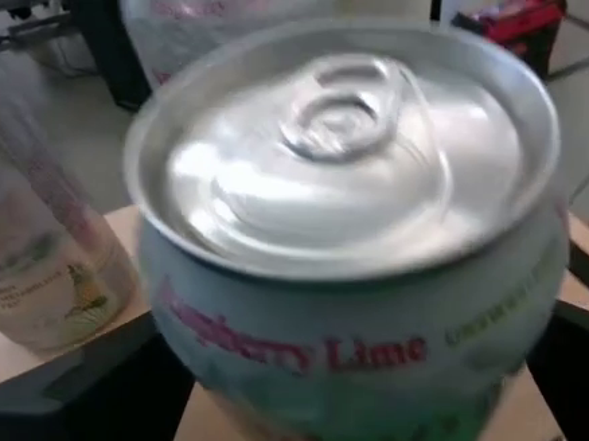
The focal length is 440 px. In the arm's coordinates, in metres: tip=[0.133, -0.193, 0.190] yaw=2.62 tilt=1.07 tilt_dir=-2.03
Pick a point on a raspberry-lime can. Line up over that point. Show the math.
Raspberry-lime can: pixel (352, 241)
Spot straight below the gripper: (373, 316)
Gap right in the image ≈ -0.003 m
Gap up in the image ≈ -0.018 m (measured parallel to the ground, though from here the point appears above the landing spot)
Image right, in the arm's axes = (cos(yaw), sin(yaw)) = (cos(2.62), sin(2.62)) = (-0.867, 0.498)
Image up, in the arm's axes = (-sin(yaw), cos(yaw)) = (-0.498, -0.867)
Move = gap right * image right + gap up * image up = -0.003 * (-0.867, 0.498) + (-0.018) * (-0.498, -0.867) = (0.012, 0.014) m
New position = tip + move = (0.133, -0.193) + (0.012, 0.014) = (0.145, -0.179) m
Distance to move = sqrt(0.012^2 + 0.014^2) = 0.018 m
Already lined up (within 0.02 m)? 0.018 < 0.02, so yes
